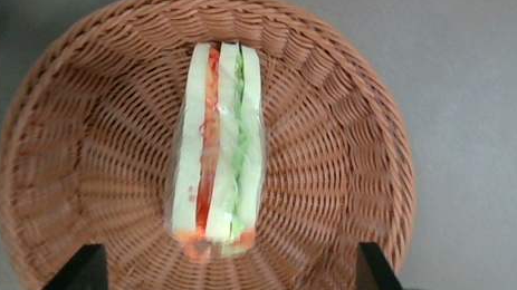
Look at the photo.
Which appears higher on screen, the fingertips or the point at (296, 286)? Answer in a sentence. The fingertips are higher in the shot.
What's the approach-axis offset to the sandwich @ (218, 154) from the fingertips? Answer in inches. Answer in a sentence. Counting only the direction the gripper points, the sandwich @ (218, 154) is ahead of the jaw tips by 3.6 in.
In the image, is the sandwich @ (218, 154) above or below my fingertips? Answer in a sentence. The sandwich @ (218, 154) appears above the fingertips in the image.
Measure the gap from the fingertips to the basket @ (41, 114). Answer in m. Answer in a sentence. The gap from the gripper tips to the basket @ (41, 114) is around 0.218 m.
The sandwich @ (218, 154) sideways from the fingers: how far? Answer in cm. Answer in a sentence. The TCP must translate sideways to align with the sandwich @ (218, 154), by 2.9 cm to the left.
